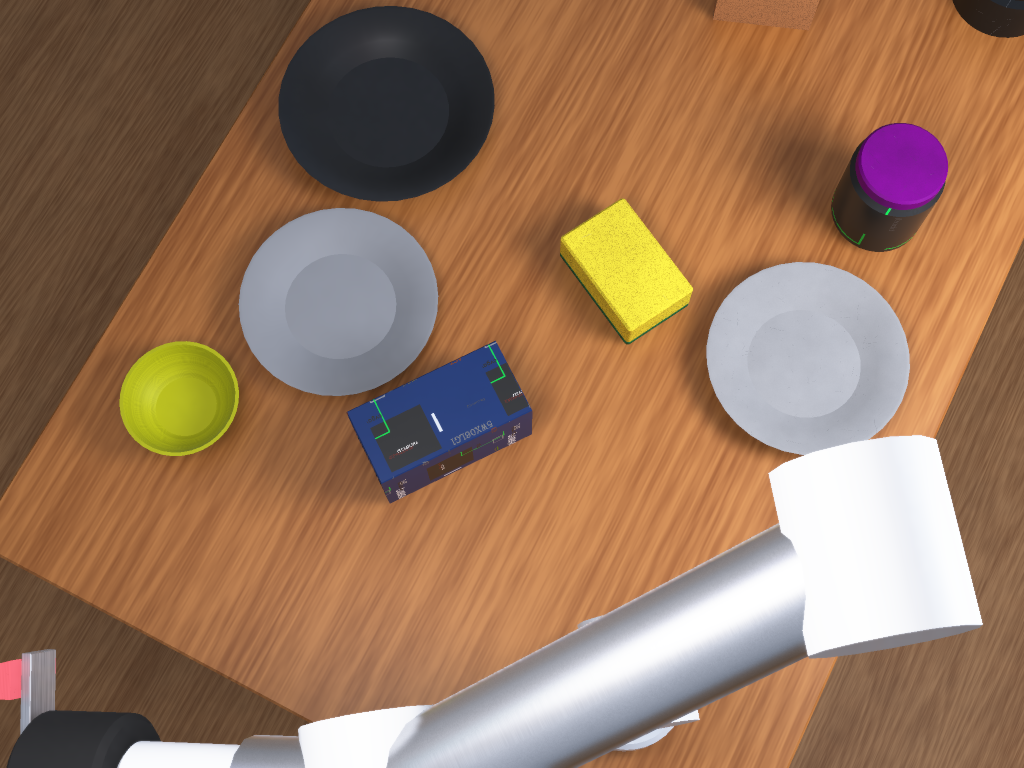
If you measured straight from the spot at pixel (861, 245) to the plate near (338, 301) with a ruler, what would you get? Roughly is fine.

about 0.5 metres

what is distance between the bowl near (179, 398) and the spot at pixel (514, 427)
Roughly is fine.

about 0.3 metres

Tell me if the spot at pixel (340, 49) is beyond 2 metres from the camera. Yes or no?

no

